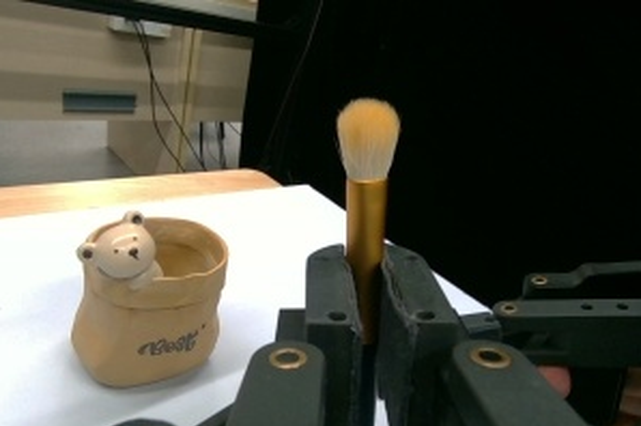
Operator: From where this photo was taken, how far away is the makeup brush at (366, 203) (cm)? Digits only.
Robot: 10.0
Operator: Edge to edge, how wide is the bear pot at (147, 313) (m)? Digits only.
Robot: 0.073
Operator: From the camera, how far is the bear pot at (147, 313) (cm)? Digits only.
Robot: 24.5
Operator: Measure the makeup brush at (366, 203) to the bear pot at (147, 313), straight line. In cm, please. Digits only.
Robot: 18.0
